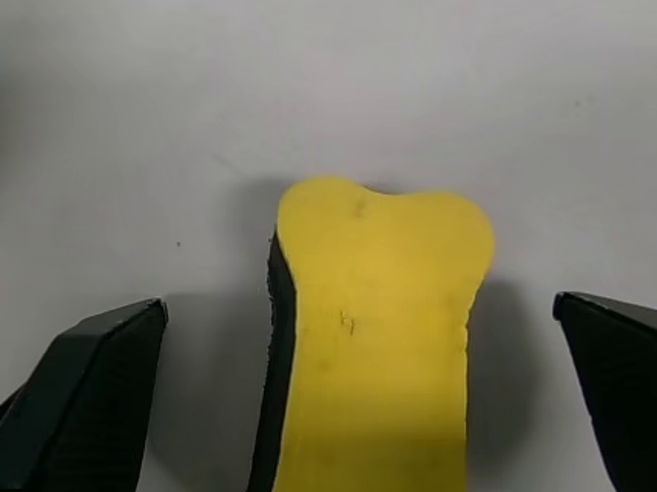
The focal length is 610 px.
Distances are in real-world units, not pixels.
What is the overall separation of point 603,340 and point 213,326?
0.217 ft

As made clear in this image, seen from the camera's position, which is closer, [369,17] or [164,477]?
[164,477]

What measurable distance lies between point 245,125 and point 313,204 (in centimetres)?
3.5

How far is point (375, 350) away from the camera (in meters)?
0.10

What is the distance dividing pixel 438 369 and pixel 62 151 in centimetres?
8.4

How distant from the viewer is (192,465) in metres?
0.10

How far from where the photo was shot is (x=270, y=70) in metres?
0.13

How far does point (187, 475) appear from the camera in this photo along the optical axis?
0.332ft

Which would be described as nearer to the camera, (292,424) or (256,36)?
(292,424)

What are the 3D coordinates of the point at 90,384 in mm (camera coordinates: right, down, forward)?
(-28, 16, 70)

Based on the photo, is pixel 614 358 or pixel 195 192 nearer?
pixel 614 358

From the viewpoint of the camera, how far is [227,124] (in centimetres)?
12.8

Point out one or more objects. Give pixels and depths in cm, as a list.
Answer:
- small yellow foam eraser (366, 407): 8.8 cm

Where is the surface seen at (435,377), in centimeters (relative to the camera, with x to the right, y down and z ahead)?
(1.7, 2.1, 9.5)

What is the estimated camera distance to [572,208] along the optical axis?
0.13 metres

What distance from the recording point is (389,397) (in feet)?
0.30

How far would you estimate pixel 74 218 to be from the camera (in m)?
0.12

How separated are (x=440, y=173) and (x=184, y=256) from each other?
0.186ft
